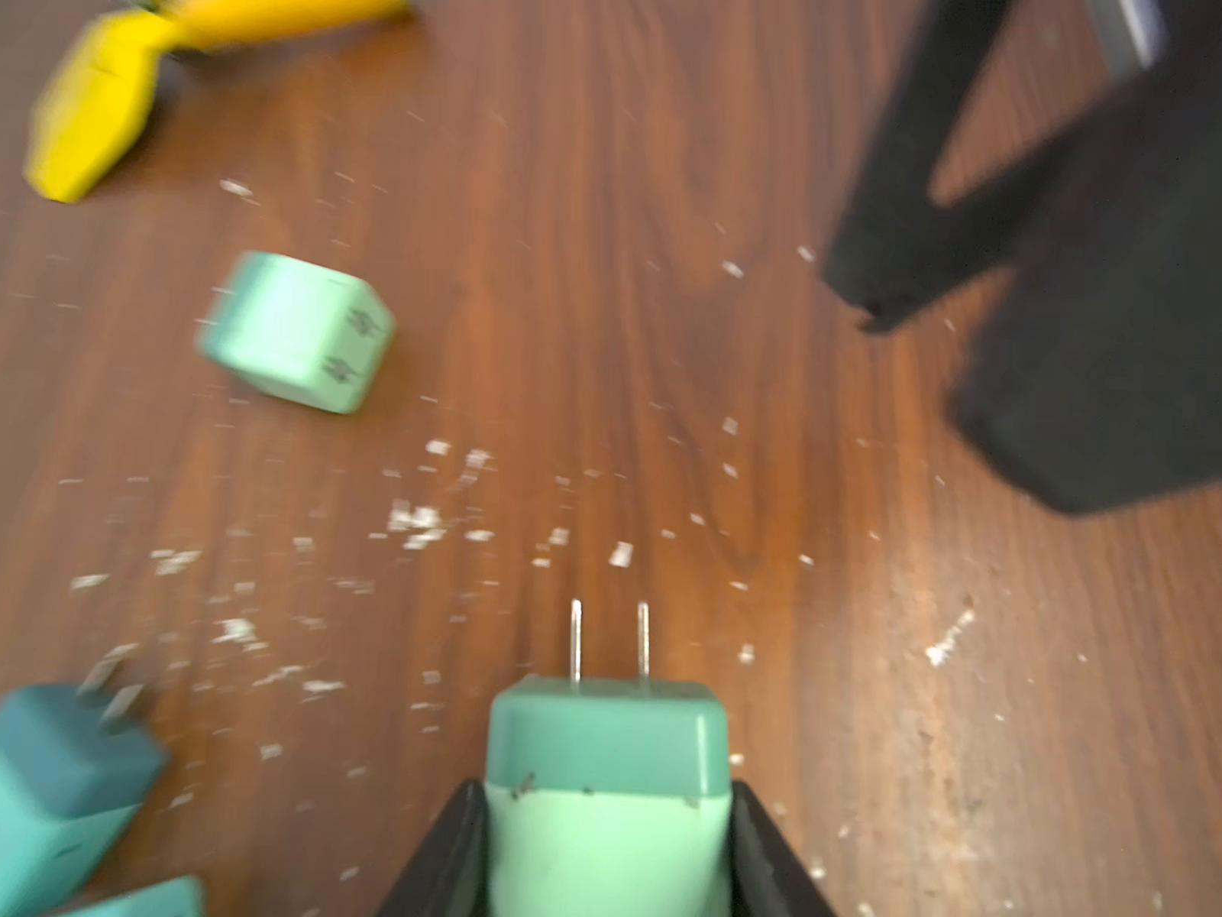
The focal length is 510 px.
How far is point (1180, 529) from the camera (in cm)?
13.5
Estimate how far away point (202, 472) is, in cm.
18.6
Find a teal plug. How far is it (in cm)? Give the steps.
Position in the image: (608, 785)
Edge pixels: (487, 758), (727, 758)
Size in pixels = 727 - 487 = 240 px
Actual size ~ 3.9 cm
Distance from the camera = focal length * actual size / size in pixels = 510 * 3.9 / 240 = 8.3 cm
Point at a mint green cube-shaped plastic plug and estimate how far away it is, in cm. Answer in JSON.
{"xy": [302, 329], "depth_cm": 16.3}
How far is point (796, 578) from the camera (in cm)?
14.5
